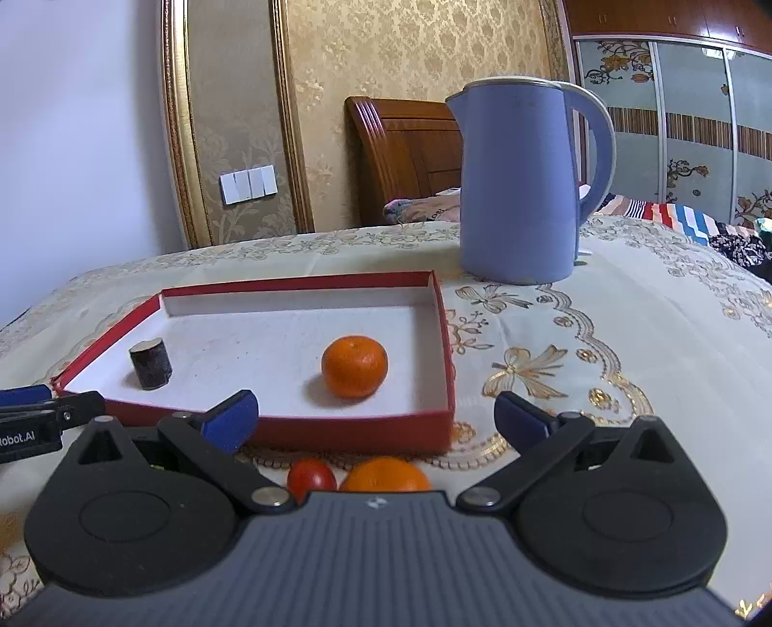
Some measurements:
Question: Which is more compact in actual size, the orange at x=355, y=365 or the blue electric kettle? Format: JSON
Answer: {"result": "orange"}

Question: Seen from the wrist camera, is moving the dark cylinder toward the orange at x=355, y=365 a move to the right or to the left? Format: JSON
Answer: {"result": "right"}

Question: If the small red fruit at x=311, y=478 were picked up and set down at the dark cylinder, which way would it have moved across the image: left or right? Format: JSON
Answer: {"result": "left"}

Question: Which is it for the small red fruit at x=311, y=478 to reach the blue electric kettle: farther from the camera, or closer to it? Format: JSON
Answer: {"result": "farther"}

